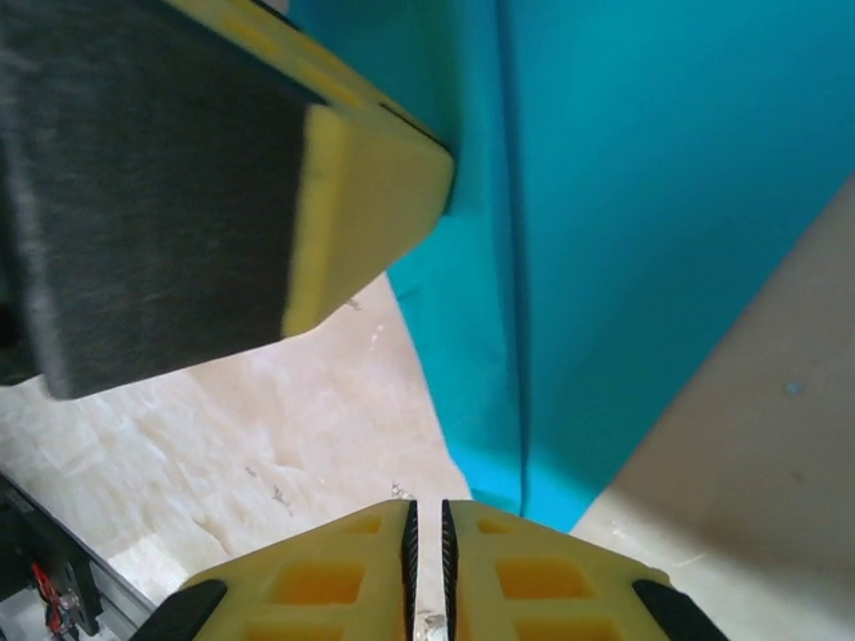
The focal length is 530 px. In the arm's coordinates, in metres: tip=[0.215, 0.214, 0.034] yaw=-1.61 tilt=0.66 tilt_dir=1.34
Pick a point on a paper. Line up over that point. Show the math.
Paper: pixel (641, 200)
Spot straight below the gripper: (500, 461)
Error right in the image: about 0.022 m
Error up in the image: about 0.055 m
Image right, in the arm's axes = (cos(yaw), sin(yaw)) = (cos(-1.61), sin(-1.61)) = (-0.039, -0.999)
Image up, in the arm's axes = (-sin(yaw), cos(yaw)) = (0.999, -0.039)
Move = error right * image right + error up * image up = 0.022 * (-0.039, -0.999) + 0.055 * (0.999, -0.039) = (0.054, -0.024) m
New position = tip + move = (0.215, 0.214) + (0.054, -0.024) = (0.269, 0.190) m
Length of the move = sqrt(0.054^2 + (-0.024)^2) = 0.059 m
Already lined up (within 0.02 m)? 0.059 >= 0.02, so no
